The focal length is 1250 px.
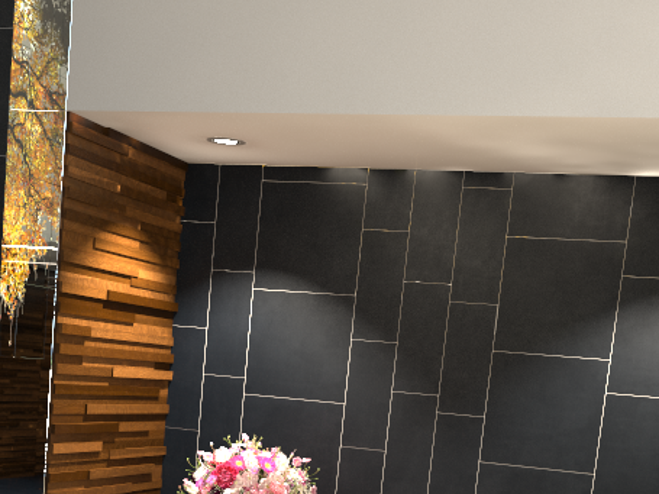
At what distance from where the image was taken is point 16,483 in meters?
5.81

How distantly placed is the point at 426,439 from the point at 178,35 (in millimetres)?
2323

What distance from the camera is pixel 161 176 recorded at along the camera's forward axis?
22.5 ft

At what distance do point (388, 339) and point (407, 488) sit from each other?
2.57 ft

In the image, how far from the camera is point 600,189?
21.2ft

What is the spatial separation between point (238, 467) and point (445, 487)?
46.7 inches

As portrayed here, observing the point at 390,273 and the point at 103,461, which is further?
the point at 390,273

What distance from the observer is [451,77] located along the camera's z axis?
5410 millimetres

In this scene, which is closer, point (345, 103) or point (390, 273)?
point (345, 103)

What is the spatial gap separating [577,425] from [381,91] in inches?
78.6

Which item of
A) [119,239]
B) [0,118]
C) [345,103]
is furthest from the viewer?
[119,239]

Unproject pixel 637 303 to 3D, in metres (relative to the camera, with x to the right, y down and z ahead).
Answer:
(1.49, 0.29, 6.34)

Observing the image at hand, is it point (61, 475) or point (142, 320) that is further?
point (142, 320)

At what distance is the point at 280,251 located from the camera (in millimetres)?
6921

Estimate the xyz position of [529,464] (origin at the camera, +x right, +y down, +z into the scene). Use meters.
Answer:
(1.02, 1.08, 6.38)

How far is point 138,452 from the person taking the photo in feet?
21.8

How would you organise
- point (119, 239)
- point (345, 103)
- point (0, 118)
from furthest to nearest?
1. point (119, 239)
2. point (0, 118)
3. point (345, 103)

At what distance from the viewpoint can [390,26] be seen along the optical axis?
18.1 feet

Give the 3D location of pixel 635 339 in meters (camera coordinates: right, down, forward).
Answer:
(1.49, 0.46, 6.31)

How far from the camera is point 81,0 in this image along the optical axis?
19.5 ft

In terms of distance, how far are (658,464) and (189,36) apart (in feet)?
9.74

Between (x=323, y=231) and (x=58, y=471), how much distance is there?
1.95 m

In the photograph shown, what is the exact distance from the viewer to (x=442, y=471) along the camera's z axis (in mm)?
6511
